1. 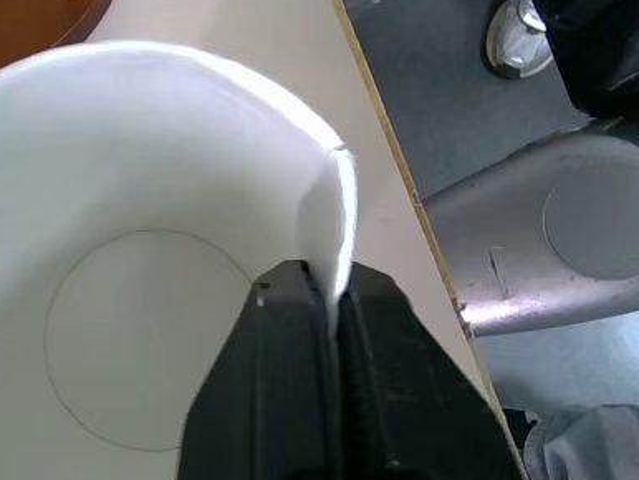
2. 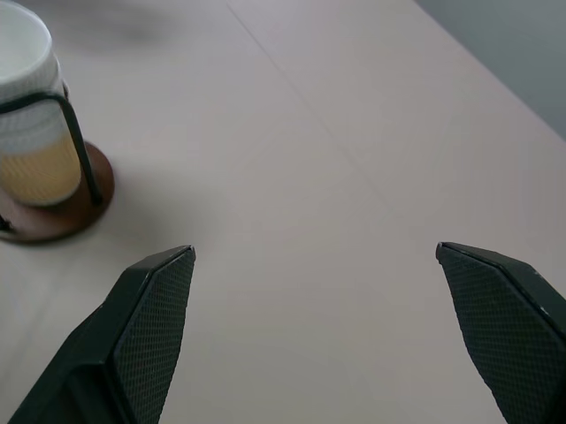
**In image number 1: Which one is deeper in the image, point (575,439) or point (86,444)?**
point (575,439)

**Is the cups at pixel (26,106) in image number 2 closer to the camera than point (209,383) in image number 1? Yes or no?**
No.

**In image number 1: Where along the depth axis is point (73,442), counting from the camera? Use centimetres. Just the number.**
12.9

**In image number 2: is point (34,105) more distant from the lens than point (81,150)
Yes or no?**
No.

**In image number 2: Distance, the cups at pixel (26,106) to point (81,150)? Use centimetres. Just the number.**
5.2

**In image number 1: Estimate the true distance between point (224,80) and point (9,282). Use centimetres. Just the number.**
6.5

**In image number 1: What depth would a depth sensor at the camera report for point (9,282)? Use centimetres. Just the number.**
11.3

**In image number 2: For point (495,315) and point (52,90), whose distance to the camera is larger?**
point (52,90)

